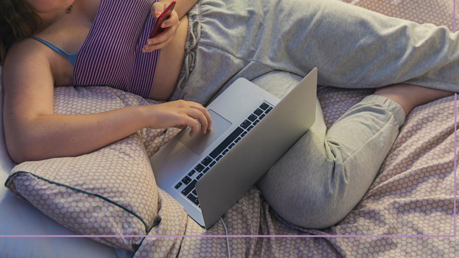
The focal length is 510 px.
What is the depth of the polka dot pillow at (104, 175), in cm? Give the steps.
Endpoints: (5, 186), (157, 186)
True size ≈ 27.5 cm
Size in pixels = 157 − 5 = 152 px
Depth = focal length × true size ÷ size in pixels = 510 × 27.5 ÷ 152 = 92.3 cm
